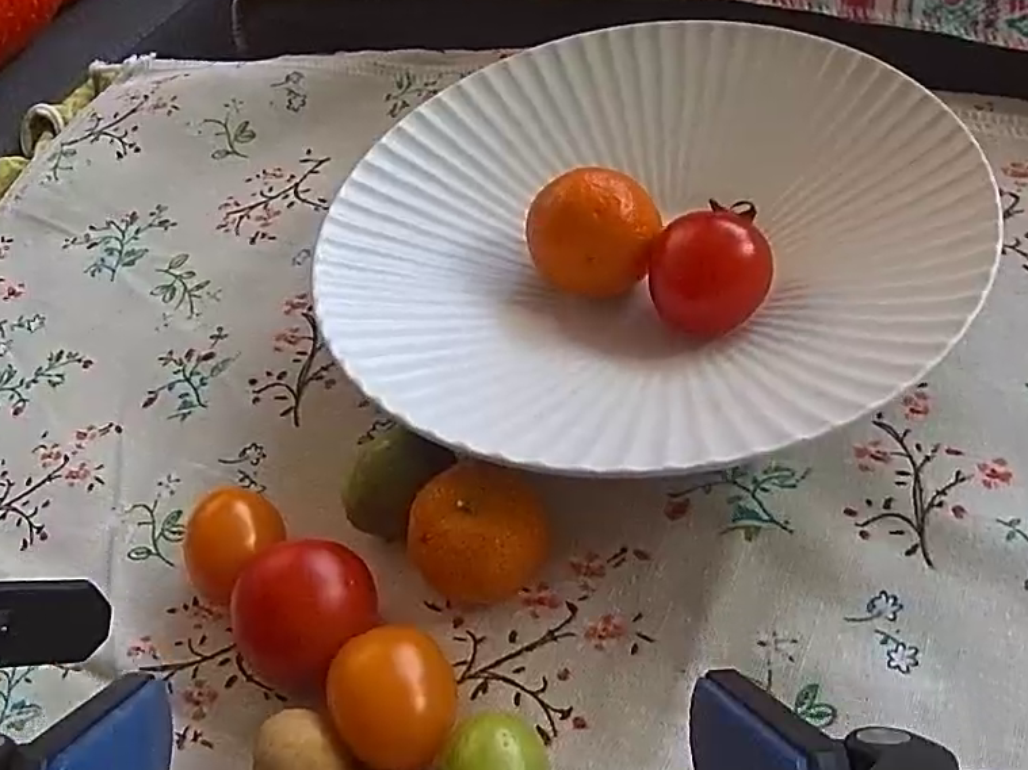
**Question:** In standard image coordinates, is the x value of the plate near [878, 202] greater than half the image width?
**Answer:** Yes

**Question:** If the red tomato near [305, 598] gets towed away from the middle of the image, which side goes first, right or left?
**Answer:** Left

